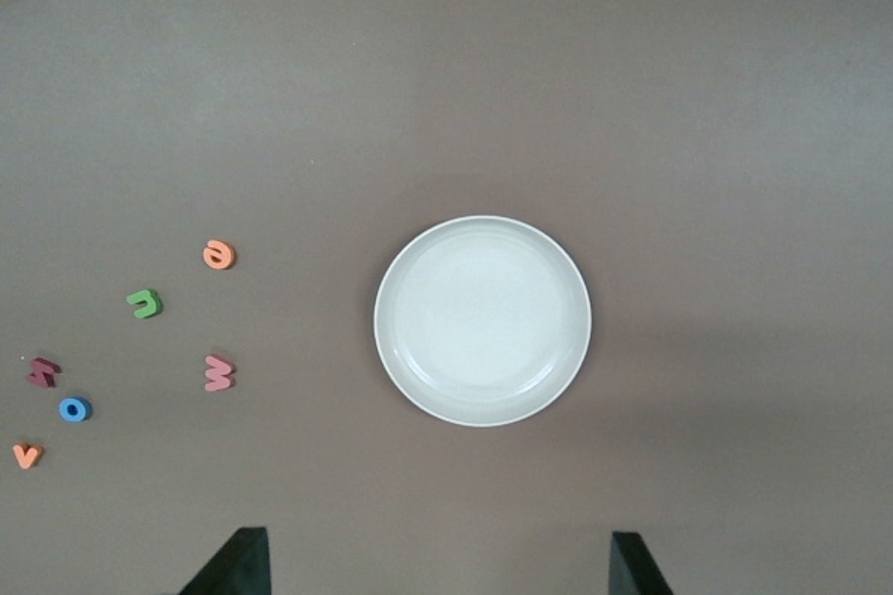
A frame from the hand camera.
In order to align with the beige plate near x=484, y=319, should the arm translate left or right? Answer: right
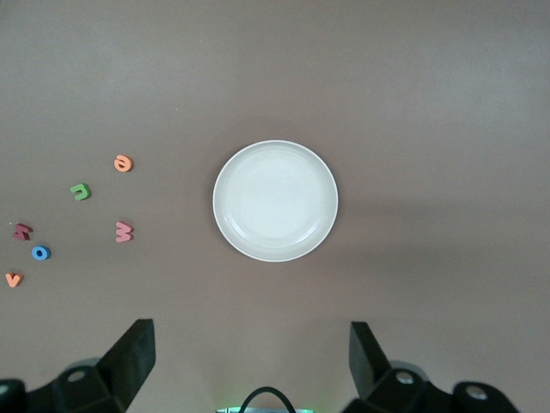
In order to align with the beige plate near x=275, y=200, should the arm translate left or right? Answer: right
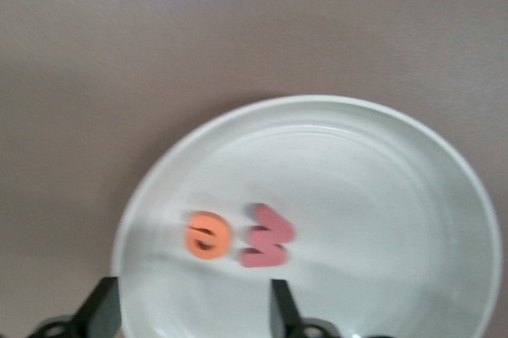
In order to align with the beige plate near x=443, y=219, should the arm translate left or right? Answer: right
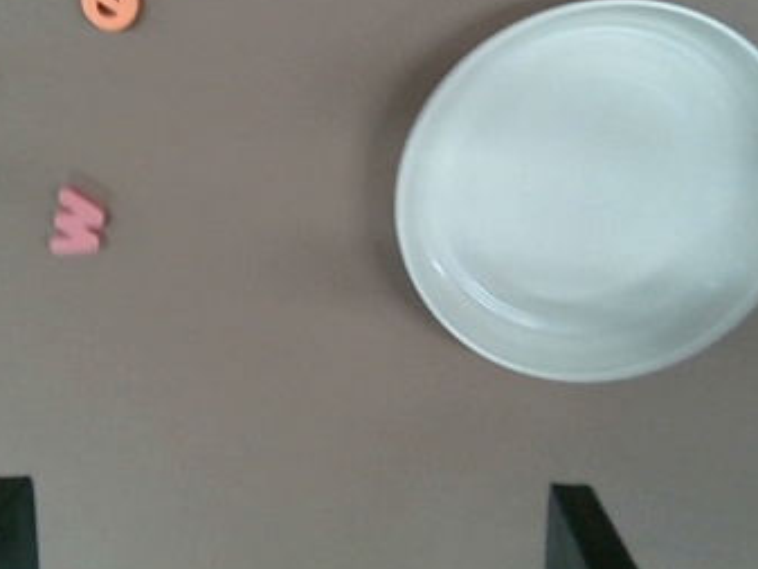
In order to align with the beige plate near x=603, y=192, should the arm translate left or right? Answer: right
